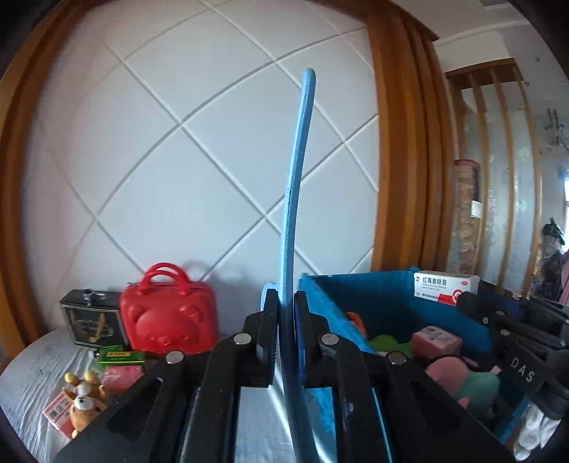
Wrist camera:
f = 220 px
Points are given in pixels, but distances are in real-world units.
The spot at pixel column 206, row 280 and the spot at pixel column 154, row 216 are 27.5cm apart.
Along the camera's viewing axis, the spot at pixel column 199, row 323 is 54.8cm out.
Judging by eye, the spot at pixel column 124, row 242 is 58.1cm from the camera.
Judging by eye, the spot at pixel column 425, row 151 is 71.8cm from the camera.
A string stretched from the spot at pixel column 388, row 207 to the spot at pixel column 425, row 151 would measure 32.2cm.
